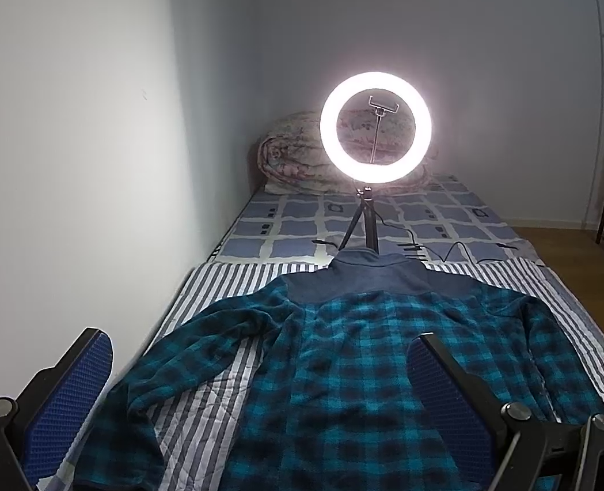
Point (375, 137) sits 77.1 centimetres from the camera.
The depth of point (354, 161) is 80.6 centimetres.
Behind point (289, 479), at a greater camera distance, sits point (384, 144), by 42.7 centimetres.
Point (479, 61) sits 166.9 centimetres from the camera.
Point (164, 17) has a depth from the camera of 61.3 centimetres.
